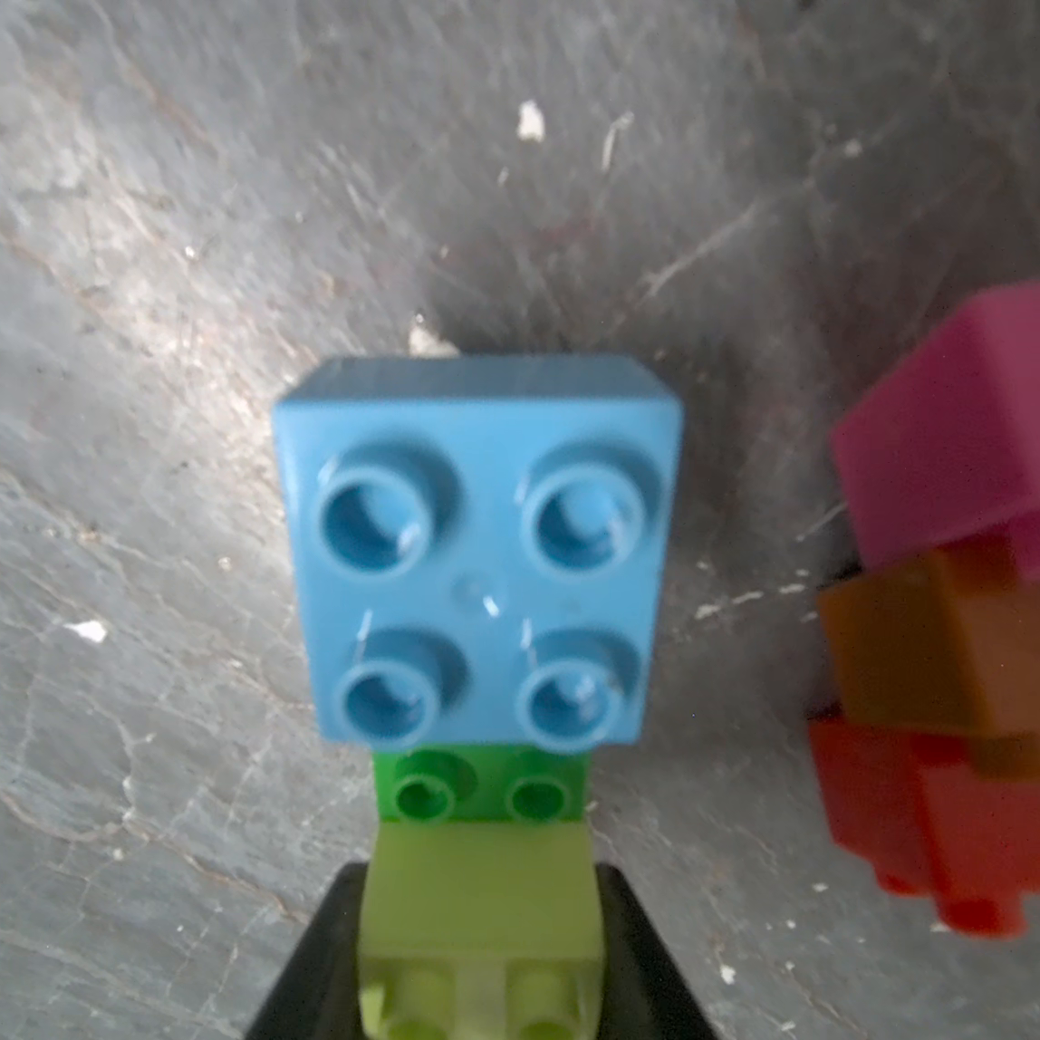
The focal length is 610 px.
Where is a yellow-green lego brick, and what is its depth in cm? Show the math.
Position in the image: (483, 900)
Endpoints: (359, 954), (603, 954)
Apparent size = 603 - 359 = 244 px
Physical size ≈ 3.0 cm
Distance = focal length · physical size / apparent size = 610 · 3.0 / 244 = 7.5 cm
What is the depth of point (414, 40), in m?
0.064
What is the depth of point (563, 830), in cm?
8.8
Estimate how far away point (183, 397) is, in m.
0.080
